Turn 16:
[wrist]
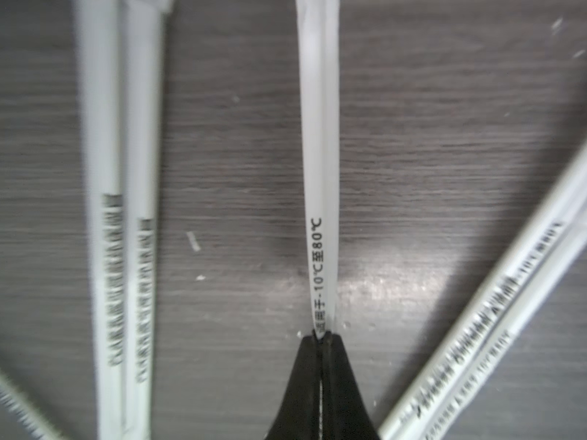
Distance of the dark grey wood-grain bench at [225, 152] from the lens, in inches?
About 4.0 in
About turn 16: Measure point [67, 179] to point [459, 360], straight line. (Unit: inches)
About 7.6 in
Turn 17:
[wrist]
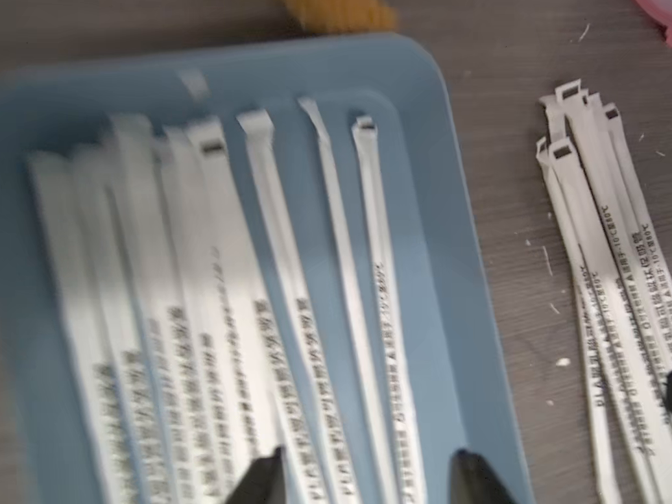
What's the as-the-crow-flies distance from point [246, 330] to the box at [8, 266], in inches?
About 3.6 in
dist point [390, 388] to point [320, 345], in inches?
About 1.6 in
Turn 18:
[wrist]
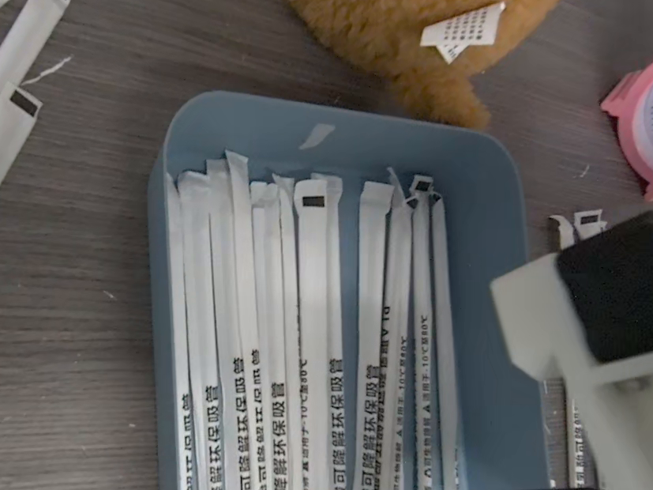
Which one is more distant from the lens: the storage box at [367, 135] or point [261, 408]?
The storage box at [367, 135]
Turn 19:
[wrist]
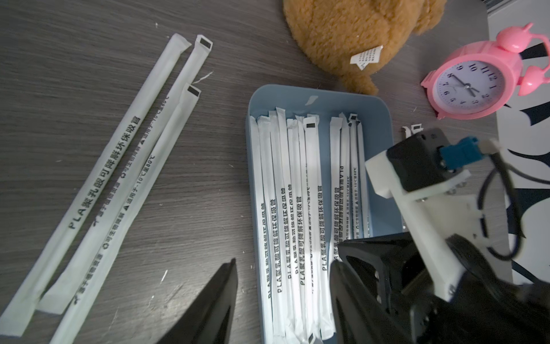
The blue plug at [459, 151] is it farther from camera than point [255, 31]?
No
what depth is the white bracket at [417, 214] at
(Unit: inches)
About 4.9 in
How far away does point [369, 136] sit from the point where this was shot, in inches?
About 10.1 in
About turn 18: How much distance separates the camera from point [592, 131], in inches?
About 16.8 in
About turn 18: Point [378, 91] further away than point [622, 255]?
Yes
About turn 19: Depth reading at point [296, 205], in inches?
About 8.4 in
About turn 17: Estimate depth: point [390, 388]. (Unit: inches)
About 8.5 in
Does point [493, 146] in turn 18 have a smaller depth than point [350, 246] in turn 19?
No
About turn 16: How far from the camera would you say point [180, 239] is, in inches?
About 4.6 in
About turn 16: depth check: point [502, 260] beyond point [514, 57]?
Yes
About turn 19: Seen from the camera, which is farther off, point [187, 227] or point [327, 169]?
Point [327, 169]
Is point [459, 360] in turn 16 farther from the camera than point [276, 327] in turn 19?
No
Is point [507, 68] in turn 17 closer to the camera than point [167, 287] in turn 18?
No
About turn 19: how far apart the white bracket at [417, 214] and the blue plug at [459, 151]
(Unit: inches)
About 1.7 in
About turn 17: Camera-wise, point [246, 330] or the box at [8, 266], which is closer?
The box at [8, 266]
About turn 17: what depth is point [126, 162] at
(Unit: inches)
About 7.4 in
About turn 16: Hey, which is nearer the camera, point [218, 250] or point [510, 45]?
Point [510, 45]
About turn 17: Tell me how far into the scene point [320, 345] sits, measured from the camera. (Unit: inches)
About 8.2 in
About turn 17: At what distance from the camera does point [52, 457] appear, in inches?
About 6.7 in
